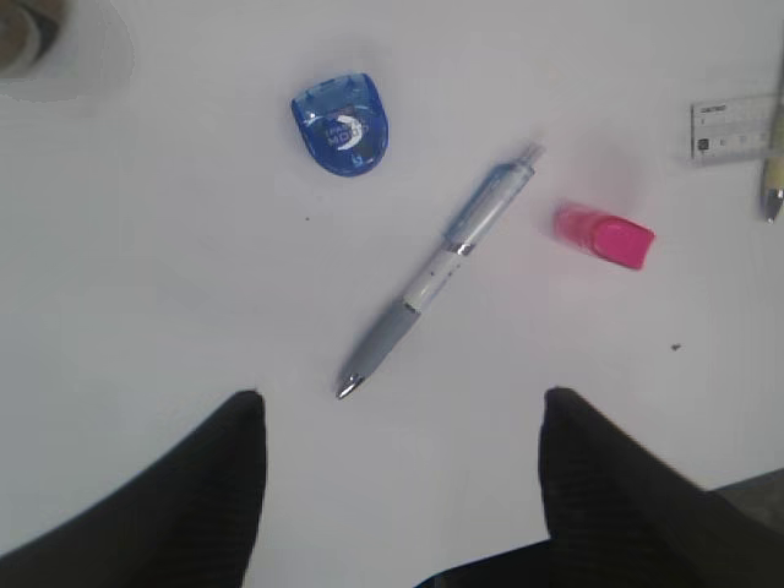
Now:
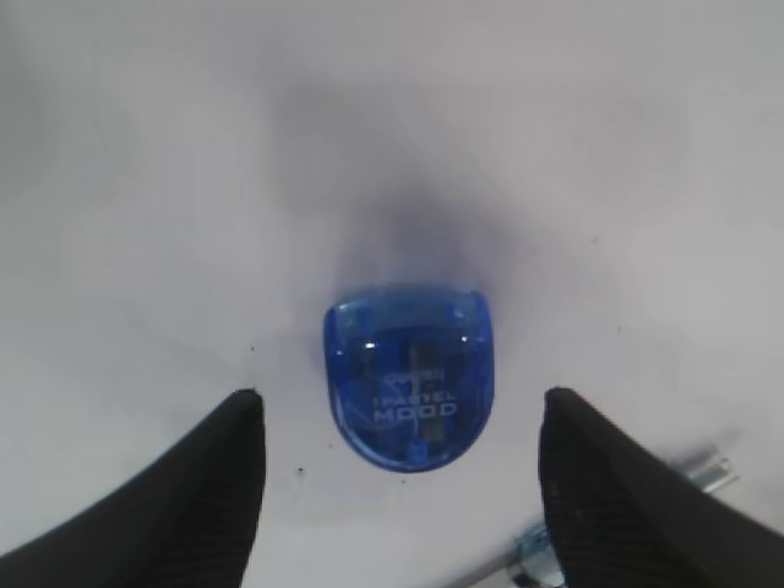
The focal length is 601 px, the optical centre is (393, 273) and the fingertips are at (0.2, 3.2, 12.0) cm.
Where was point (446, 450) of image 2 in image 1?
[371, 156]
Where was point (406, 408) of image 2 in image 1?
[343, 134]
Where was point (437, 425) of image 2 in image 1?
[363, 143]
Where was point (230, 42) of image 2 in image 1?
out of view
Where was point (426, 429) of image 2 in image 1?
[358, 146]
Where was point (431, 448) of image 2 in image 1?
[363, 157]
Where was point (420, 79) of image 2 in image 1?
out of view
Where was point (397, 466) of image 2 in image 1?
[349, 173]
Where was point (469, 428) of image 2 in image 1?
[380, 140]
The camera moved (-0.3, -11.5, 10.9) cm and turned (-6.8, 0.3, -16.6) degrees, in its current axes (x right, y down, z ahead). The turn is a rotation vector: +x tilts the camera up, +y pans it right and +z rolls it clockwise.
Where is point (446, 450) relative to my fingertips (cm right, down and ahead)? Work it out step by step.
Match in image 1: (371, 156)
Lens distortion: small
Corrected for the turn = (371, 156) rotated by (6.8, -0.3, 16.6) degrees = (413, 79)
Disparity in y = 79 - 450 = -371 px
Pixels from centre = 79 - 273 = -194 px
Depth = (focal length · move down - pixels from centre · move ahead) / disparity = (601 · (-11.5) - (-194) · 10.9) / (-371) = (-6911.5 - (-2114.6)) / (-371) = -4796.9 / (-371) = 12.9 cm
Right of the camera = (x - centre x) · depth / focal length = (446 - 393) · 12.9 / 601 = 1.1 cm
Down from the camera = (y - centre y) · depth / focal length = (450 - 273) · 12.9 / 601 = 3.8 cm
Offset = (right, down, depth) - fingertips = (1.1, 3.8, 12.9) - (0.2, 3.2, 12.0) = (0.9, 0.6, 0.9) cm
Is that point where the fingertips would close? maybe
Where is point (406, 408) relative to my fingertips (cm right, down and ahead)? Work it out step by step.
Match in image 1: (343, 134)
Lens distortion: small
Corrected for the turn = (343, 134) rotated by (6.8, -0.3, 16.6) degrees = (392, 48)
Disparity in y = 48 - 408 = -360 px
Pixels from centre = 48 - 273 = -225 px
Depth = (focal length · move down - pixels from centre · move ahead) / disparity = (601 · (-11.5) - (-225) · 10.9) / (-360) = (-6911.5 - (-2452.5)) / (-360) = -4459 / (-360) = 12.4 cm
Right of the camera = (x - centre x) · depth / focal length = (406 - 393) · 12.4 / 601 = 0.3 cm
Down from the camera = (y - centre y) · depth / focal length = (408 - 273) · 12.4 / 601 = 2.8 cm
Offset = (right, down, depth) - fingertips = (0.3, 2.8, 12.4) - (0.2, 3.2, 12.0) = (0.1, -0.4, 0.4) cm
Is that point where the fingertips would close? yes
